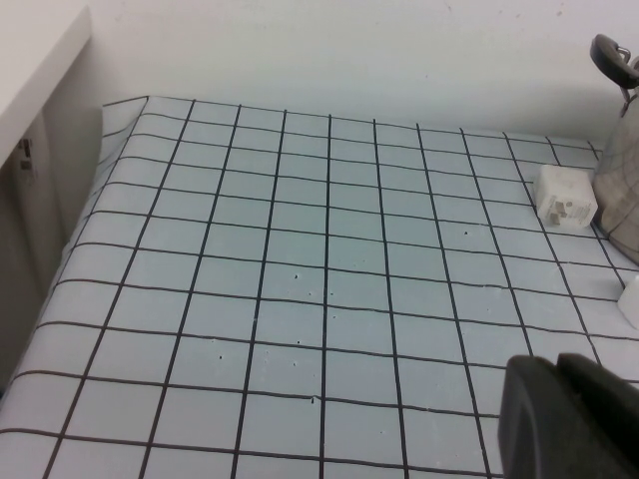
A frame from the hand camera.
Input: As seen in the photo, which lies farther from the camera: the point at x=311, y=409 or the point at x=304, y=297? Reply in plain English.
Output: The point at x=304, y=297 sits farther back.
Input: What depth would a depth sensor at the camera report for the point at x=582, y=147? Reply in plain English.
Output: I'd say 694mm.
Input: What is the distance between the point at x=446, y=139 and the point at x=69, y=290, measured point to point? Reply in plain English.
Output: That's roughly 426mm.
